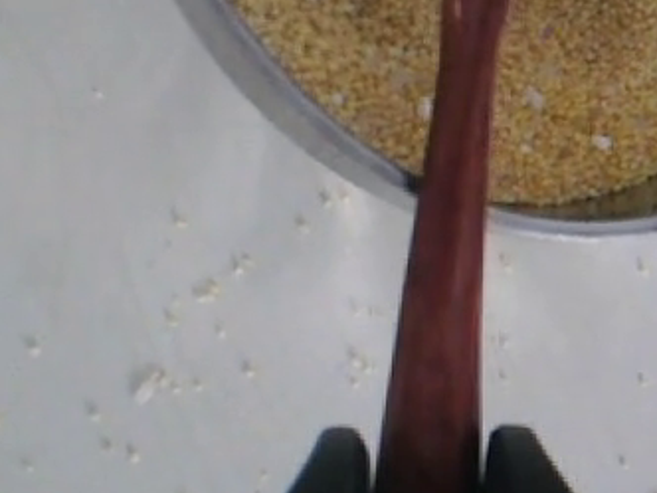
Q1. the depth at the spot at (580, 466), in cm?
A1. Close to 21.3 centimeters.

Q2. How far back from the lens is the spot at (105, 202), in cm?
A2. The camera is 18.7 centimeters from the spot at (105, 202).

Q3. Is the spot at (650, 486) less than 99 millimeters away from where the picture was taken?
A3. No

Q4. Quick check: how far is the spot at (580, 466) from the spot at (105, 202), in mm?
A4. Somewhere around 115 millimeters.

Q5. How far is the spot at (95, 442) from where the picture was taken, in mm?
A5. Approximately 186 millimeters.

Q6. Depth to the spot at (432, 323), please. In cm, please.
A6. That's 10.6 centimeters.

